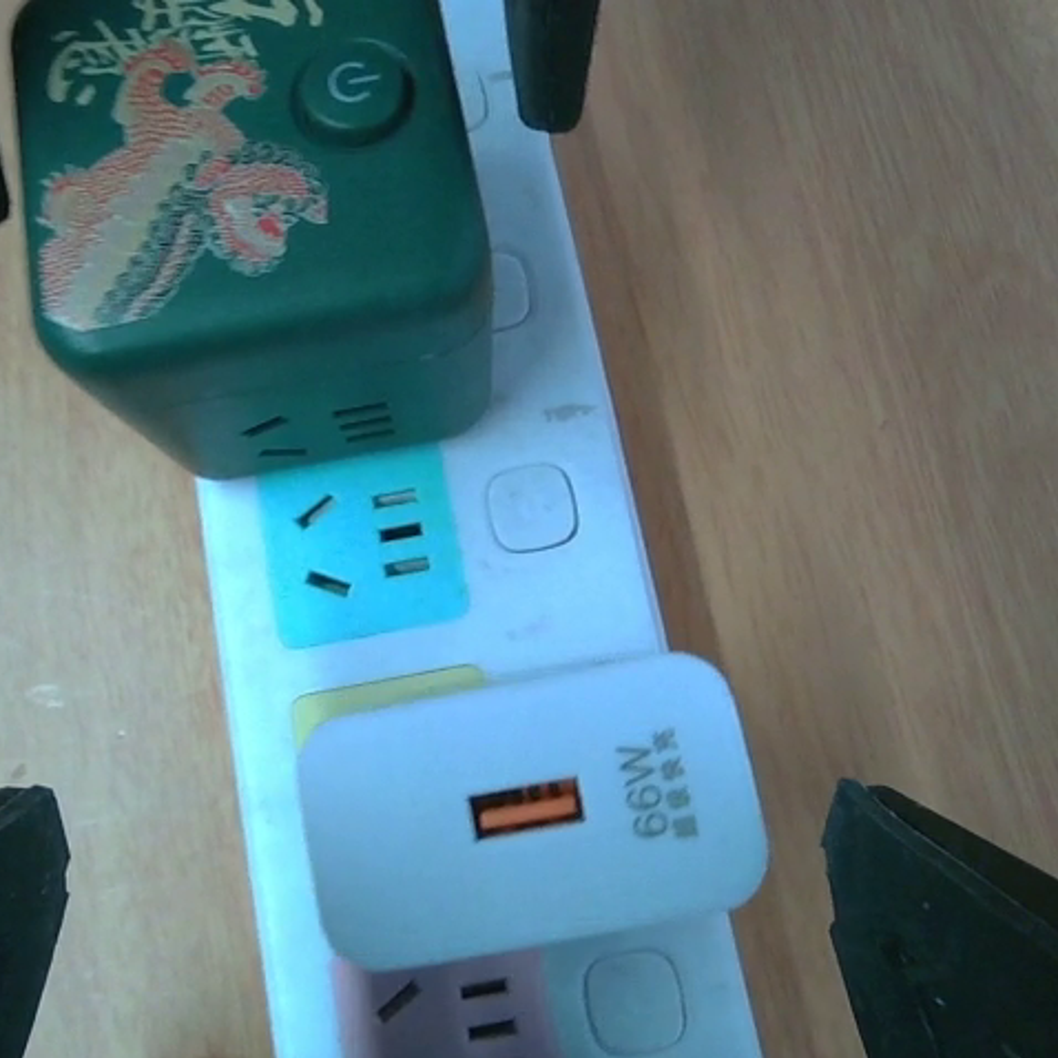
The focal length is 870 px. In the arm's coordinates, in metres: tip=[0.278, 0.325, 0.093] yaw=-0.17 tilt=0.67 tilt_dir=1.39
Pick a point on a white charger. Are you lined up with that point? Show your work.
White charger: pixel (532, 808)
Spot straight below the gripper: (441, 831)
Error right in the image: about 0.010 m
Error up in the image: about 0.002 m
Image right, in the arm's axes = (cos(yaw), sin(yaw)) = (cos(-0.17), sin(-0.17)) = (0.986, -0.169)
Image up, in the arm's axes = (-sin(yaw), cos(yaw)) = (0.169, 0.986)
Move = error right * image right + error up * image up = 0.010 * (0.986, -0.169) + 0.002 * (0.169, 0.986) = (0.010, 0.000) m
Goal = tip + move = (0.278, 0.325) + (0.010, 0.000) = (0.288, 0.325) m
Length of the move = sqrt(0.010^2 + 0.000^2) = 0.010 m
Lined up (within 0.02 m)? 0.010 < 0.02, so yes
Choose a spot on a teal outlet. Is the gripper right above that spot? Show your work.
Teal outlet: pixel (366, 543)
Spot straight below the gripper: (441, 831)
Error right in the image: about -0.013 m
Error up in the image: about 0.042 m
Image right, in the arm's axes = (cos(yaw), sin(yaw)) = (cos(-0.17), sin(-0.17)) = (0.986, -0.169)
Image up, in the arm's axes = (-sin(yaw), cos(yaw)) = (0.169, 0.986)
Move = error right * image right + error up * image up = -0.013 * (0.986, -0.169) + 0.042 * (0.169, 0.986) = (-0.006, 0.044) m
Goal = tip + move = (0.278, 0.325) + (-0.006, 0.044) = (0.272, 0.369) m
Length of the move = sqrt((-0.006)^2 + 0.044^2) = 0.044 m
Lined up (within 0.02 m)? 0.044 >= 0.02, so no
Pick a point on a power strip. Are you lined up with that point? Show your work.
Power strip: pixel (587, 576)
Spot straight below the gripper: (441, 831)
Error right in the image: about 0.025 m
Error up in the image: about 0.036 m
Image right, in the arm's axes = (cos(yaw), sin(yaw)) = (cos(-0.17), sin(-0.17)) = (0.986, -0.169)
Image up, in the arm's axes = (-sin(yaw), cos(yaw)) = (0.169, 0.986)
Move = error right * image right + error up * image up = 0.025 * (0.986, -0.169) + 0.036 * (0.169, 0.986) = (0.031, 0.031) m
Goal = tip + move = (0.278, 0.325) + (0.031, 0.031) = (0.309, 0.356) m
Length of the move = sqrt(0.031^2 + 0.031^2) = 0.044 m
Lined up (within 0.02 m)? 0.044 >= 0.02, so no
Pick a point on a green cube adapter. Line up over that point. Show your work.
Green cube adapter: pixel (255, 200)
Spot straight below the gripper: (441, 831)
Error right in the image: about -0.022 m
Error up in the image: about 0.071 m
Image right, in the arm's axes = (cos(yaw), sin(yaw)) = (cos(-0.17), sin(-0.17)) = (0.986, -0.169)
Image up, in the arm's axes = (-sin(yaw), cos(yaw)) = (0.169, 0.986)
Move = error right * image right + error up * image up = -0.022 * (0.986, -0.169) + 0.071 * (0.169, 0.986) = (-0.010, 0.074) m
Goal = tip + move = (0.278, 0.325) + (-0.010, 0.074) = (0.268, 0.399) m
Length of the move = sqrt((-0.010)^2 + 0.074^2) = 0.075 m
Lined up before moving (within 0.02 m)? 0.075 >= 0.02, so no
